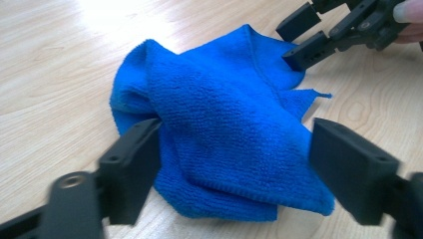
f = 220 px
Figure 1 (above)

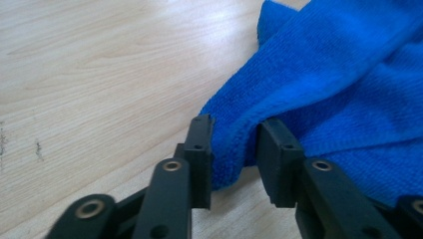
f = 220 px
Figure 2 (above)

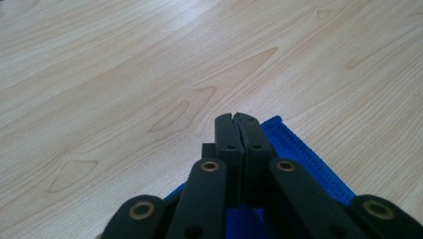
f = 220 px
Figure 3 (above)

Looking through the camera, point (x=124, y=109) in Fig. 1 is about 14.2 centimetres away.
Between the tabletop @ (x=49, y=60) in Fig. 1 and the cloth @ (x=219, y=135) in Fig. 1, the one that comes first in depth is the cloth.
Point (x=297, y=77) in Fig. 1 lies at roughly 20.6 centimetres from the camera.
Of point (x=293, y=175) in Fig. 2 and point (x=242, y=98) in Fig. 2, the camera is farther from point (x=242, y=98) in Fig. 2.
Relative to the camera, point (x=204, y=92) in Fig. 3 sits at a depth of 16.9 centimetres.
